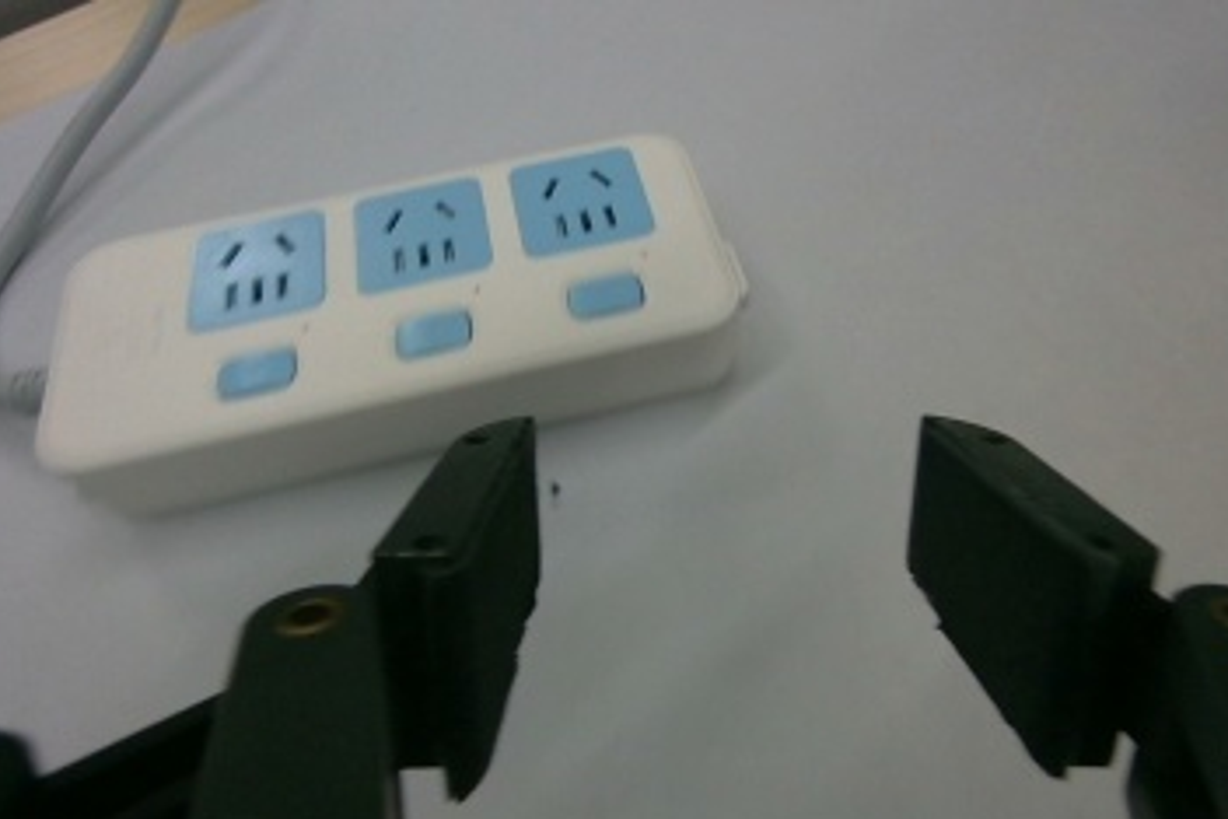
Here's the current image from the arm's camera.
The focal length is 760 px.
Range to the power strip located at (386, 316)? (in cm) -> 18.2 cm.
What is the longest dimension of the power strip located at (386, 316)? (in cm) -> 16.5 cm.
